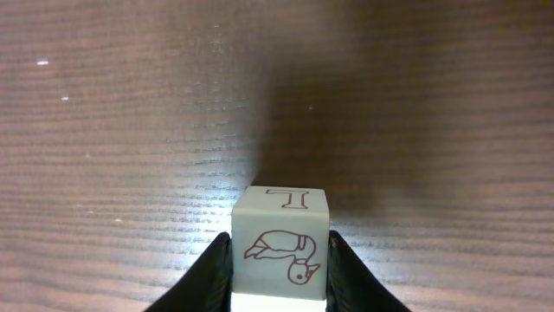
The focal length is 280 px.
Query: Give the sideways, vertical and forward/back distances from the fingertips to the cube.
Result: Right: 0.2 centimeters, up: 1.5 centimeters and back: 0.4 centimeters
